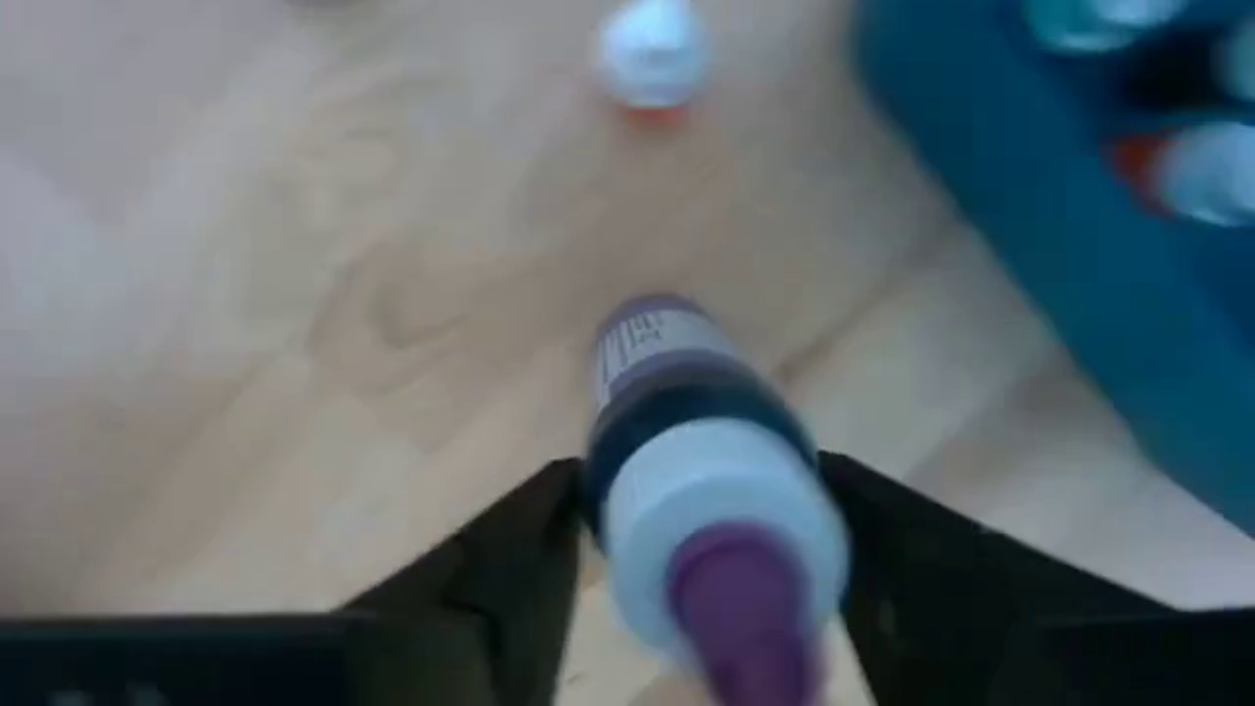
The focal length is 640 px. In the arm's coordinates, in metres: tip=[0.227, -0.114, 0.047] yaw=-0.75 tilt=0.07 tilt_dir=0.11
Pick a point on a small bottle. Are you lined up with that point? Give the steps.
Small bottle: at (691, 461)
Spot straight below the gripper: (660, 362)
Offset right in the picture ≈ -0.005 m (as if seen from straight overhead; perspective puts the point's pixel right of the landing spot)
Offset up in the picture ≈ 0.019 m (as if seen from straight overhead; perspective puts the point's pixel below the landing spot)
Picture right, in the arm's axes = (cos(yaw), sin(yaw)) = (cos(-0.75), sin(-0.75)) = (0.732, -0.682)
Picture up, in the arm's axes = (-sin(yaw), cos(yaw)) = (0.682, 0.732)
Move = offset right × picture right + offset up × picture up = -0.005 × (0.732, -0.682) + 0.019 × (0.682, 0.732) = (0.009, 0.017) m
Goal = tip + move = (0.227, -0.114) + (0.009, 0.017) = (0.236, -0.097) m
Distance to move = √(0.009² + 0.017²) = 0.019 m
Lined up (within 0.02 m)? 0.019 < 0.02, so yes
